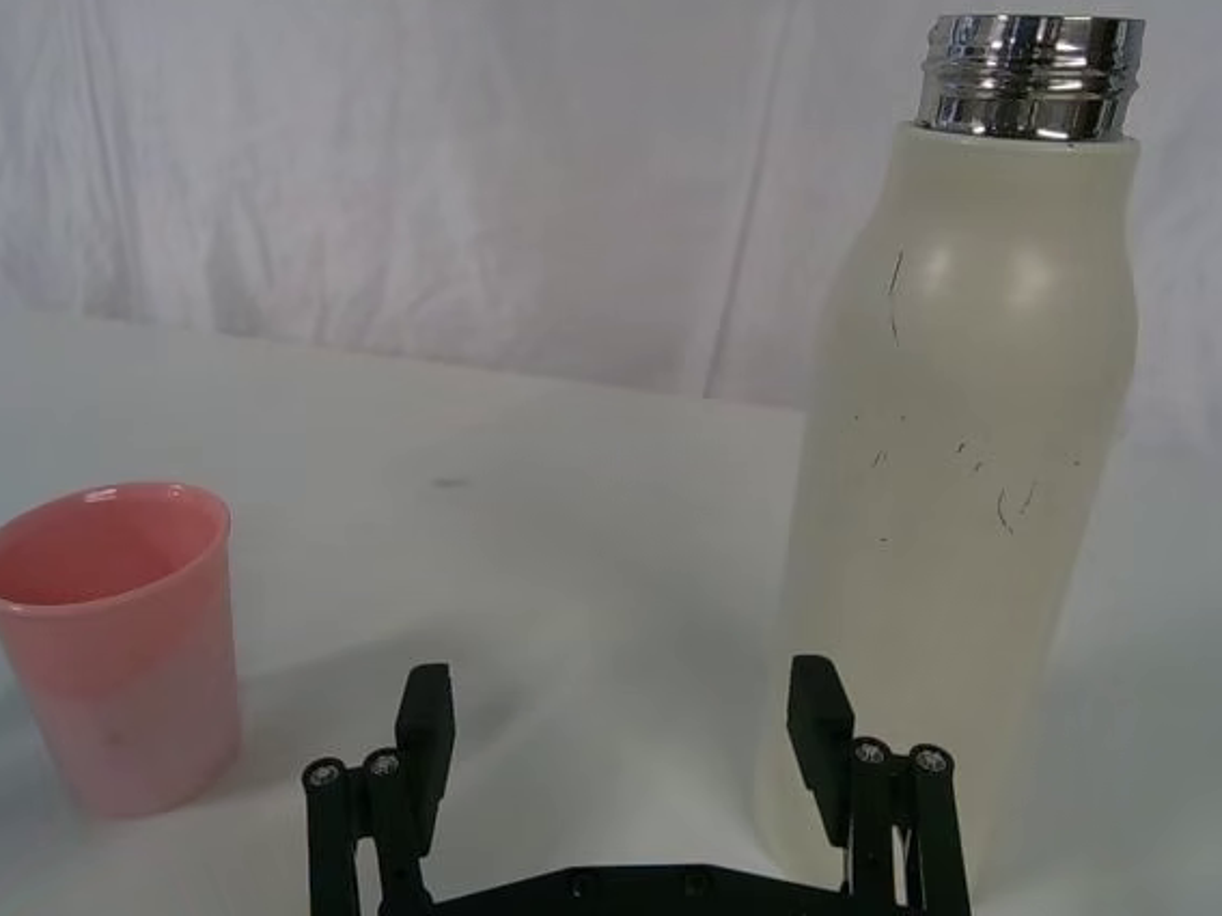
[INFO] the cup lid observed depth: 0.22 meters
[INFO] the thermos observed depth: 0.17 meters
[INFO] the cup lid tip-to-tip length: 0.10 meters
